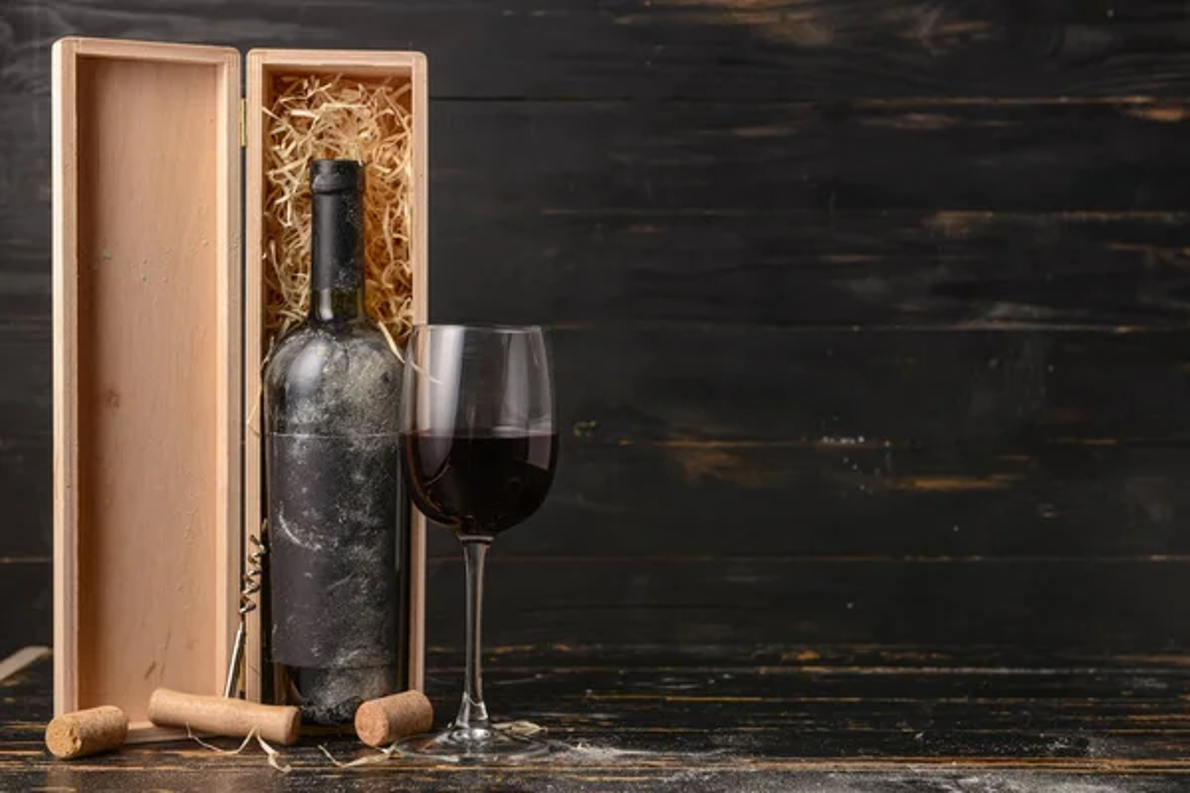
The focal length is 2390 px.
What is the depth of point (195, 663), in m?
1.268
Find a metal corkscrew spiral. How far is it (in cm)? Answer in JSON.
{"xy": [246, 609], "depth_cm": 124.9}
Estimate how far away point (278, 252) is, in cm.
127.8
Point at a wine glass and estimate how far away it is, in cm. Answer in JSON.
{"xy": [478, 476], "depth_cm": 119.0}
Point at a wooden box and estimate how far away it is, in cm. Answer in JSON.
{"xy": [167, 359], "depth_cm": 126.4}
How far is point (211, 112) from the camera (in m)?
1.268
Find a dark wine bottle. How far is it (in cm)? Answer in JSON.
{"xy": [336, 478], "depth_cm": 122.9}
